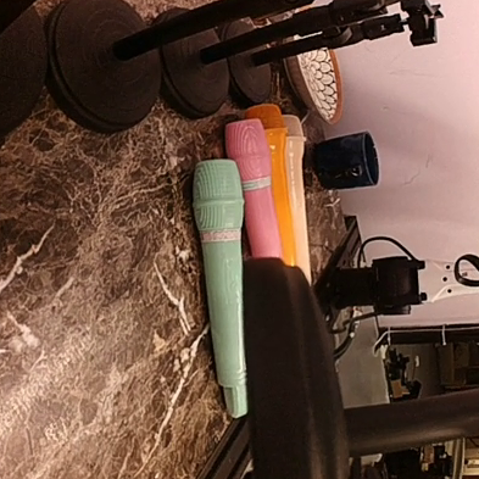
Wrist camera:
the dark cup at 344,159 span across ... 0.084 m
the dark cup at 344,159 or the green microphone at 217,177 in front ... the green microphone
